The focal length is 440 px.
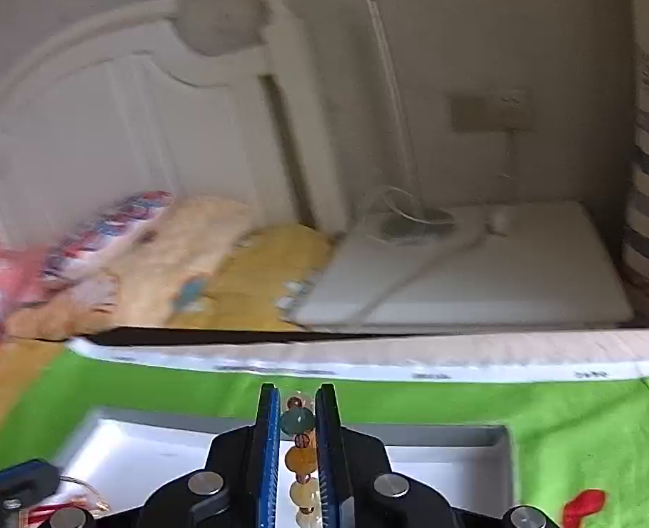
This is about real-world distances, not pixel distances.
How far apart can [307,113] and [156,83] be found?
40.7 cm

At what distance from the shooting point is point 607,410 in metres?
0.224

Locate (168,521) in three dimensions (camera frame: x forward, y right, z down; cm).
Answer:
(6.2, -2.6, 4.3)

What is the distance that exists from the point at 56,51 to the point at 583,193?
1.413 meters

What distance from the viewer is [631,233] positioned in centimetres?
57.2

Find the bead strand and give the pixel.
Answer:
[302, 484]

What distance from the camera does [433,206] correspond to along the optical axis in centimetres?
94.4

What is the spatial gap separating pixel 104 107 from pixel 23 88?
38.9 centimetres

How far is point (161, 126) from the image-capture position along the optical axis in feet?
3.388

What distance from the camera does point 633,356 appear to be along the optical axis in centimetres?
25.4

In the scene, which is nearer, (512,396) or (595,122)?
(512,396)

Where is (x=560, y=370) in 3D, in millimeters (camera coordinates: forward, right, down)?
(267, 164, 71)

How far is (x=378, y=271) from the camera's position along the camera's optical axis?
75.7 centimetres

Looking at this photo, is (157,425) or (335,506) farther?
(157,425)

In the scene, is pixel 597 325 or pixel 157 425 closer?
pixel 157 425

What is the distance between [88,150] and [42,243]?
535 millimetres

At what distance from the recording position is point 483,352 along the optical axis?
1.004 feet

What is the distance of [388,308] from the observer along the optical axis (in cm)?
64.8
